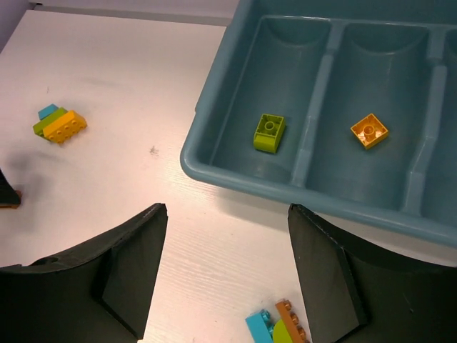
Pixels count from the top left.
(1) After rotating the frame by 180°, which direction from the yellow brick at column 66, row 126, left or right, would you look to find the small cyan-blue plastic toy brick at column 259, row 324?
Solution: Left.
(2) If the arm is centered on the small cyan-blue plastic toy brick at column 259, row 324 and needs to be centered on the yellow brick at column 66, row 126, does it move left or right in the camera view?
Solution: Left.
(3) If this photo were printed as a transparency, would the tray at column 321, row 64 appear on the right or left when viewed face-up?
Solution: Right.
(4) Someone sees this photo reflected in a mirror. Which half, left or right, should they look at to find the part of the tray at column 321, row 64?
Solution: Left.
